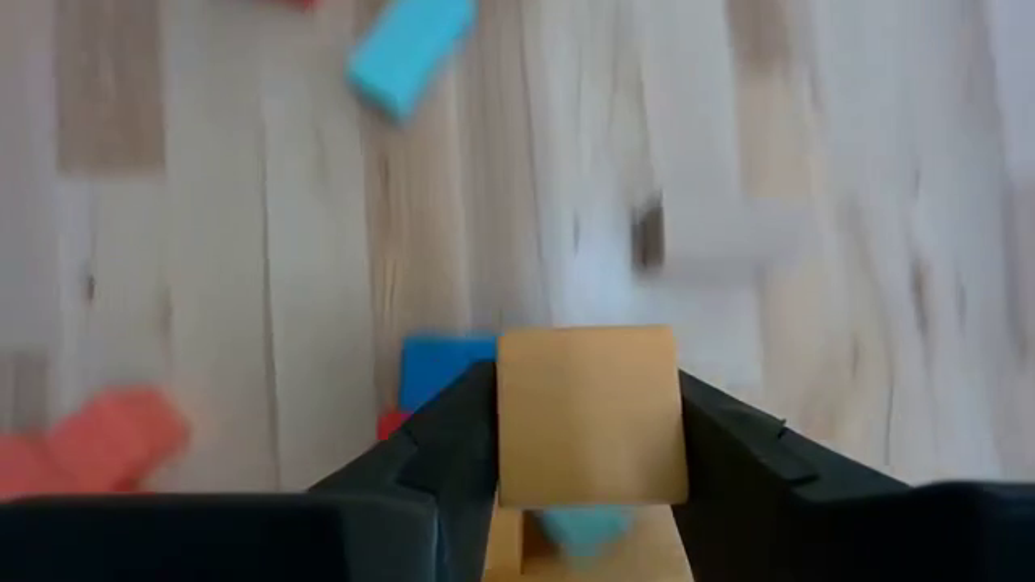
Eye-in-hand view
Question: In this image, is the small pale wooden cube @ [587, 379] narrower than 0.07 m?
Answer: yes

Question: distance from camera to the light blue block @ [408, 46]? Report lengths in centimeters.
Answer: 22.5 cm

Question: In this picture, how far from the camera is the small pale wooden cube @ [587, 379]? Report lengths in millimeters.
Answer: 86 mm

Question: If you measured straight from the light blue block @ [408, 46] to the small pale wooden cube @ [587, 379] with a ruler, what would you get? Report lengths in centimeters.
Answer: 19.4 cm

